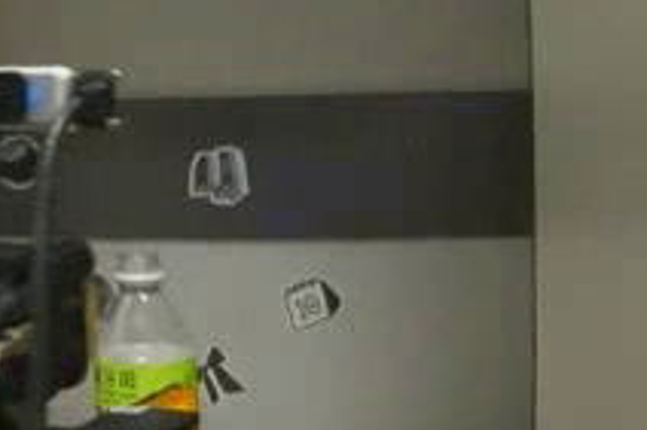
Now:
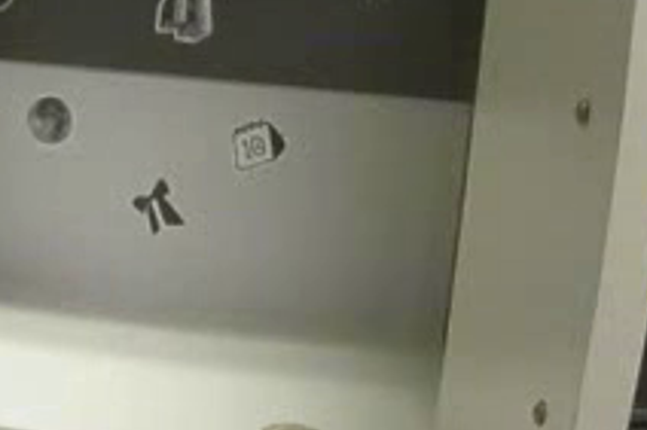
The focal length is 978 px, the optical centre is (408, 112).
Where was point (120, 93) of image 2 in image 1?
[162, 263]
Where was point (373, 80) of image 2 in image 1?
[426, 224]
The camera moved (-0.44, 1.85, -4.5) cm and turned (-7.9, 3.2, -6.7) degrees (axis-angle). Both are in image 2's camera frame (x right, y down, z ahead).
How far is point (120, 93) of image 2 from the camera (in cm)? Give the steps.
Match in image 1: (162, 263)
Lens distortion: too large to triangulate
Estimated depth ~ 79.9 cm
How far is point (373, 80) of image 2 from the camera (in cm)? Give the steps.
Match in image 1: (426, 224)
Lens distortion: too large to triangulate
Estimated depth ~ 81.1 cm
